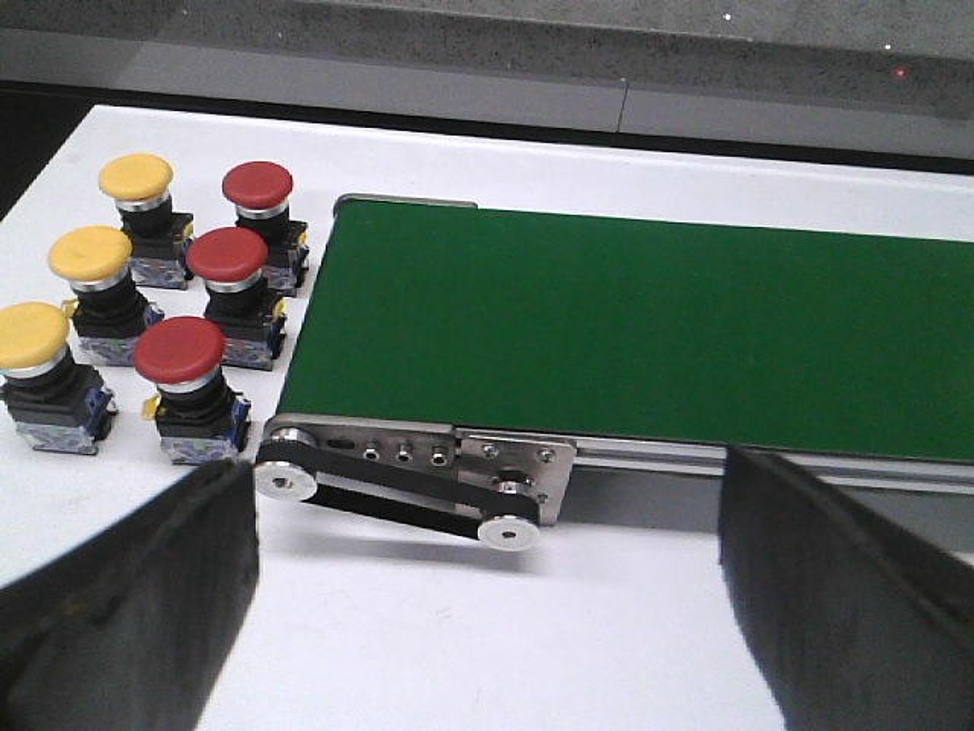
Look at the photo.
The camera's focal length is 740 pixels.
depth to the red button at (180, 349) (cm): 33.1
the red button at (180, 349) physical width (cm): 3.7
camera depth of the green conveyor belt (cm): 35.8
the yellow button at (32, 326) distance from viewpoint (cm): 33.3
